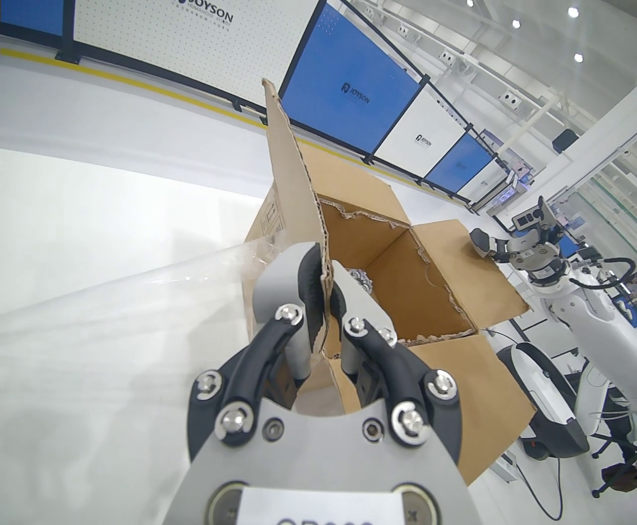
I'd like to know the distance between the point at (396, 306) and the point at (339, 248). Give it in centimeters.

approximately 15.2 centimeters

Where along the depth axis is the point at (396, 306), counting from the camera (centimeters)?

approximately 44.8 centimeters

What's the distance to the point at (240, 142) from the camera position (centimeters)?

approximately 180.4 centimeters

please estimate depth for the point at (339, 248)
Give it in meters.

approximately 0.450 meters

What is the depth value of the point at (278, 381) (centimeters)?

approximately 8.1 centimeters

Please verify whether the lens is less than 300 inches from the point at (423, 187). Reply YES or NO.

YES

